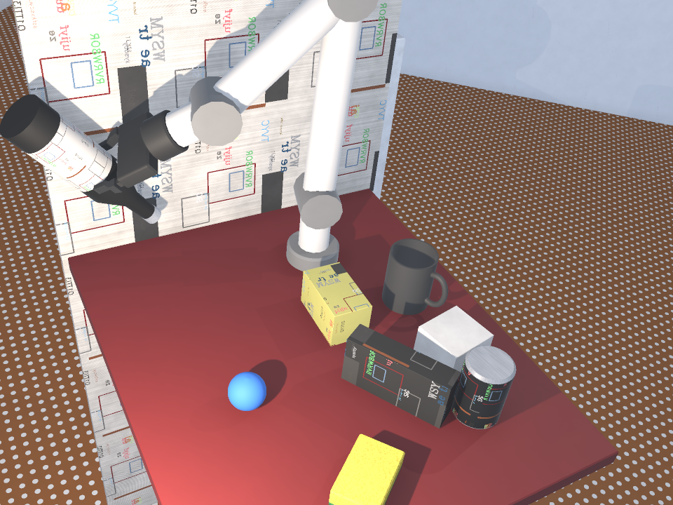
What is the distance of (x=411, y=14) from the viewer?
3839mm

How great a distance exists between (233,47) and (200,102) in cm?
21.0

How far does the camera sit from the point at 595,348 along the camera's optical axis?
8.130ft

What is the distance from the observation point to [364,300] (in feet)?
3.85

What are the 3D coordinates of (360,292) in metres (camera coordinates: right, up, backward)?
(0.040, -0.067, -1.188)

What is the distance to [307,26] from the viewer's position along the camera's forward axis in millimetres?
1026

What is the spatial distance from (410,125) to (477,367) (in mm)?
2692

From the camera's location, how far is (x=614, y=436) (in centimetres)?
218.7

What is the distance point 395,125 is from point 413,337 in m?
2.48

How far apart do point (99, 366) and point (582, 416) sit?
0.95 m

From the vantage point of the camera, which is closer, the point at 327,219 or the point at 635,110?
the point at 327,219

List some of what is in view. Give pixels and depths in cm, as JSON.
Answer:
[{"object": "box", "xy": [334, 302], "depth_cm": 116.4}, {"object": "sponge", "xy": [367, 473], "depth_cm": 96.3}]

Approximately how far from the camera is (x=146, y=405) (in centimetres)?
105.6

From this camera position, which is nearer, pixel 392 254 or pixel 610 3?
pixel 392 254

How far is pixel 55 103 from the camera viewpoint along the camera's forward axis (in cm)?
111.1

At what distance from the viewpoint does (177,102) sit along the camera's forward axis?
1210mm

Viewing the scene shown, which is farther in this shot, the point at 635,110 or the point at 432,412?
the point at 635,110

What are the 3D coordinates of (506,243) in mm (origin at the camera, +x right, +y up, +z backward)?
(685, 38, -2901)
